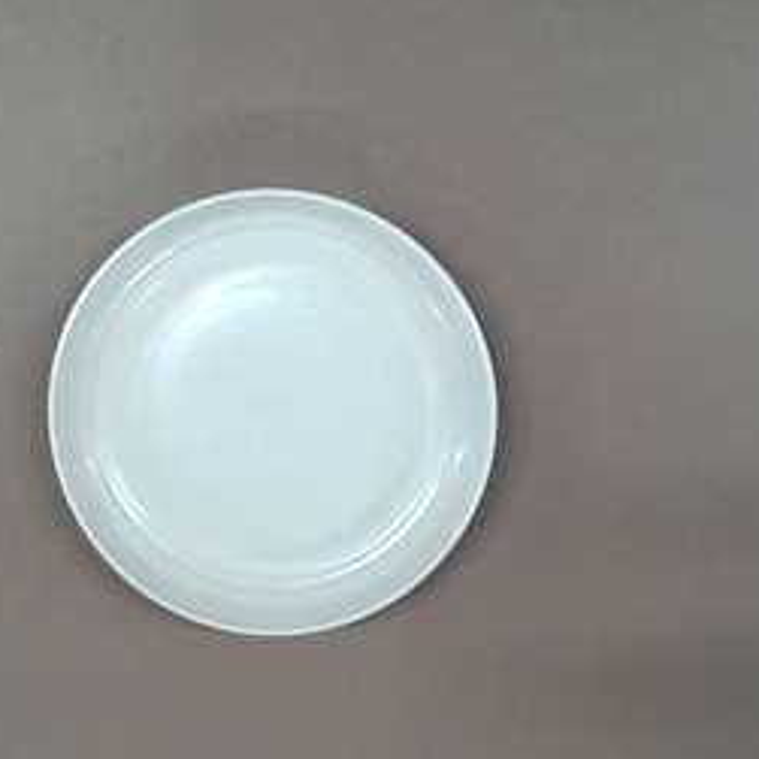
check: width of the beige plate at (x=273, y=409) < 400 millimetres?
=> yep
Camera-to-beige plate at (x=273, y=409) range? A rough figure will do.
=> 538 millimetres
